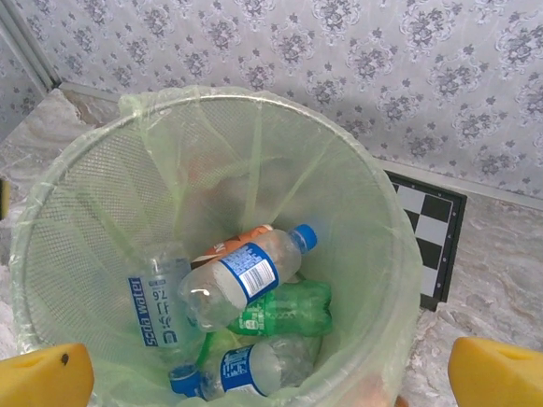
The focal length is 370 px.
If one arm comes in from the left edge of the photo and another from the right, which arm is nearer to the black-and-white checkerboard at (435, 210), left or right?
right
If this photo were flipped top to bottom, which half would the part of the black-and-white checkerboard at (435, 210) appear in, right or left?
right
